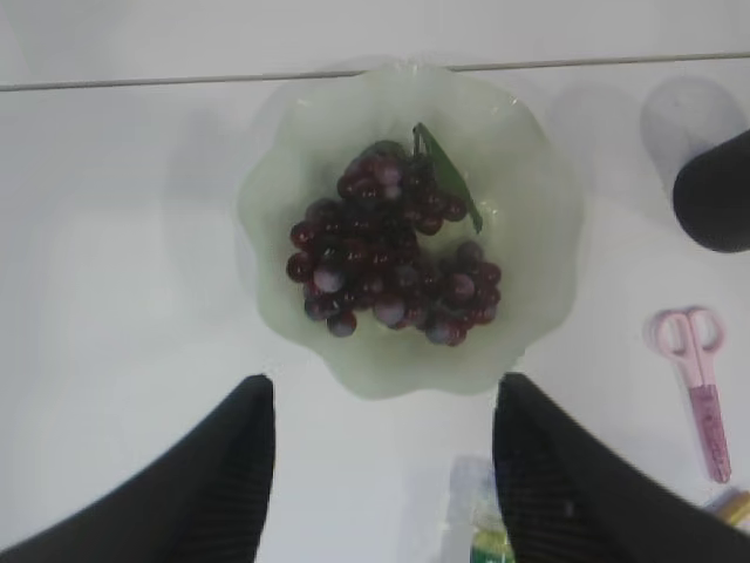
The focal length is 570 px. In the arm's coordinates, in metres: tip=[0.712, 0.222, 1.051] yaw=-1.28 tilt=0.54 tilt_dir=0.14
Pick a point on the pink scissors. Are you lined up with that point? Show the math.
Pink scissors: pixel (694, 354)
Where the gripper would land: (341, 375)
Gap right in the picture ≈ 0.251 m
Gap up in the picture ≈ 0.017 m
Picture right, in the arm's axes = (cos(yaw), sin(yaw)) = (cos(-1.28), sin(-1.28)) = (0.287, -0.958)
Picture up, in the arm's axes = (-sin(yaw), cos(yaw)) = (0.958, 0.287)
Move = gap right * picture right + gap up * picture up = 0.251 * (0.287, -0.958) + 0.017 * (0.958, 0.287) = (0.088, -0.236) m
New position = tip + move = (0.712, 0.222) + (0.088, -0.236) = (0.800, -0.014) m
Length of the move = sqrt(0.088^2 + (-0.236)^2) = 0.252 m
Lined up (within 0.02 m)? 0.252 >= 0.02, so no
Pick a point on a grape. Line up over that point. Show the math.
Grape: pixel (300, 266)
Where the gripper would land: (341, 375)
Gap right in the picture ≈ -0.027 m
Gap up in the picture ≈ 0.063 m
Picture right, in the arm's axes = (cos(yaw), sin(yaw)) = (cos(-1.28), sin(-1.28)) = (0.287, -0.958)
Picture up, in the arm's axes = (-sin(yaw), cos(yaw)) = (0.958, 0.287)
Move = gap right * picture right + gap up * picture up = -0.027 * (0.287, -0.958) + 0.063 * (0.958, 0.287) = (0.053, 0.044) m
New position = tip + move = (0.712, 0.222) + (0.053, 0.044) = (0.765, 0.266) m
Length of the move = sqrt(0.053^2 + 0.044^2) = 0.069 m
Lined up before moving (within 0.02 m)? 0.069 >= 0.02, so no
